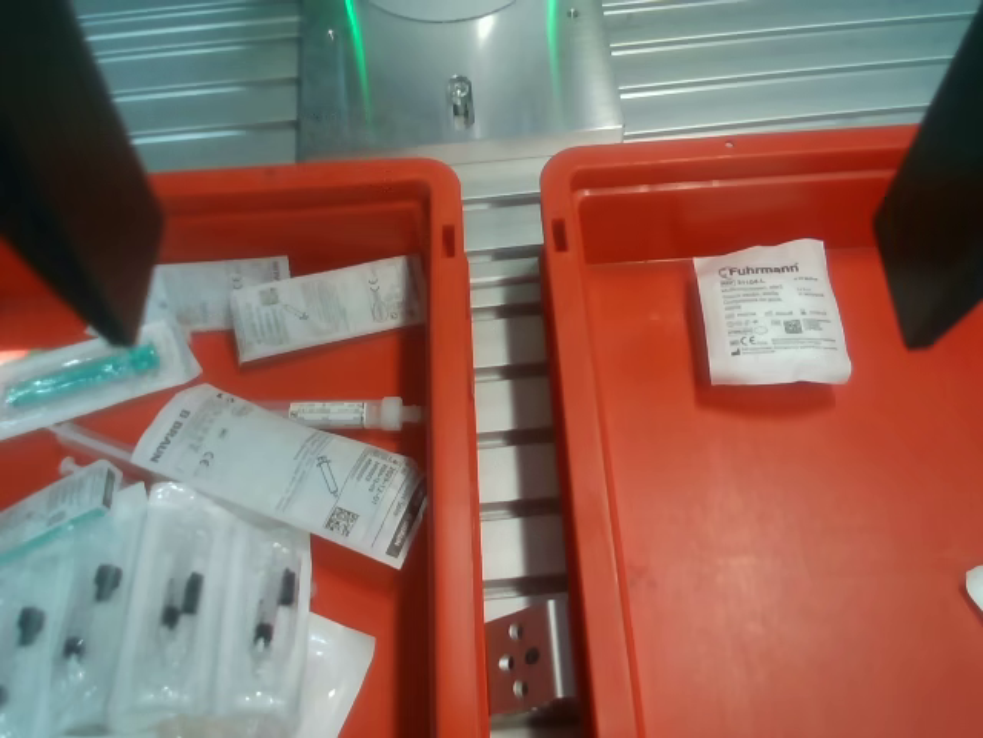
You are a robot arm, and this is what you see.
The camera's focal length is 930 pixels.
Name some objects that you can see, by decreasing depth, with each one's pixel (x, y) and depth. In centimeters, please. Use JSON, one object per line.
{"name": "metal base plate", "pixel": [374, 80], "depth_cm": 61.7}
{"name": "metal bracket", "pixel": [460, 88], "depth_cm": 60.6}
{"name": "white Fuhrmann packet", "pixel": [197, 295], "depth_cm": 52.4}
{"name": "white Fuhrmann packet", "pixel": [358, 300], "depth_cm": 51.9}
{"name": "clear blister pack", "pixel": [40, 389], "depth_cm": 49.7}
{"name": "white Fuhrmann packet", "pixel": [771, 315], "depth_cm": 48.6}
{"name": "red plastic bin", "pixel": [791, 560], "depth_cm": 45.1}
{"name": "white Fuhrmann packet", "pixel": [369, 500], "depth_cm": 44.9}
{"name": "red plastic bin", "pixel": [424, 617], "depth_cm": 44.2}
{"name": "clear blister pack", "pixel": [34, 591], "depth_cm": 42.1}
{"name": "metal bracket", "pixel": [529, 657], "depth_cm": 41.0}
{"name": "clear blister pack", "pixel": [263, 652], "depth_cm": 39.3}
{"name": "clear blister pack", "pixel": [88, 643], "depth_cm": 38.8}
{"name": "clear blister pack", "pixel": [166, 663], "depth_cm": 37.9}

